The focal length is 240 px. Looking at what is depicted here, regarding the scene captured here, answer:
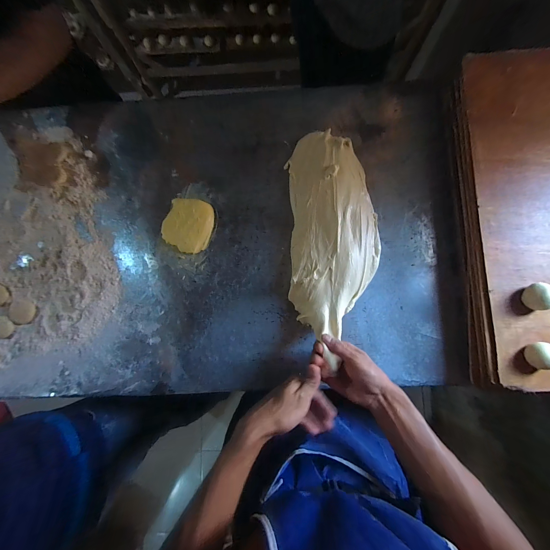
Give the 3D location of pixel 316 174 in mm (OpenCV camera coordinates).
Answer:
(82, -197, 469)

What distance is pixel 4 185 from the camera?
53.9 cm

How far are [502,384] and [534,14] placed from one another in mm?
1149

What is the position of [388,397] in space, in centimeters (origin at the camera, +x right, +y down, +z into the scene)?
(17.0, 18.5, 35.8)

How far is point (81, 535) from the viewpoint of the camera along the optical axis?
439 millimetres

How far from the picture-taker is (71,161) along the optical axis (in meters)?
0.53

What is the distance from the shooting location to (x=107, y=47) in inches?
53.23

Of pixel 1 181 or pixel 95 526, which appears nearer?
pixel 95 526

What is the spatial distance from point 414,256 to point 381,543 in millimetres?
417

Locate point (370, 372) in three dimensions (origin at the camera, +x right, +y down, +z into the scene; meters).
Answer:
(0.143, 0.147, 0.358)

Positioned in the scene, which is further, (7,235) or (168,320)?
(7,235)

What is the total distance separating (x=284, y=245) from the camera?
0.48 meters

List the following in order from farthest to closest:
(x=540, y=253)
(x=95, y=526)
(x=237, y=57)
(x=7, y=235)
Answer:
(x=237, y=57) → (x=7, y=235) → (x=95, y=526) → (x=540, y=253)

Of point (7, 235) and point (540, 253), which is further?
point (7, 235)

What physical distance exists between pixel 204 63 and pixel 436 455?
6.336ft

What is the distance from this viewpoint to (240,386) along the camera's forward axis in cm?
44.9

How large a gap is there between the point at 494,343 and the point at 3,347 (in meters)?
0.93

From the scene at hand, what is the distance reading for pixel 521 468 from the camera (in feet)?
2.70

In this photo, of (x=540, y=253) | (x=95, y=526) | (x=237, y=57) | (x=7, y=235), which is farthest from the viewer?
(x=237, y=57)

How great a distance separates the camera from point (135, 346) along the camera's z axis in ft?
1.55

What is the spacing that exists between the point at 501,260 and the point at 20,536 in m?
0.88

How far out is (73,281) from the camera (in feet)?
1.59

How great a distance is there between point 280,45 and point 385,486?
1.87m
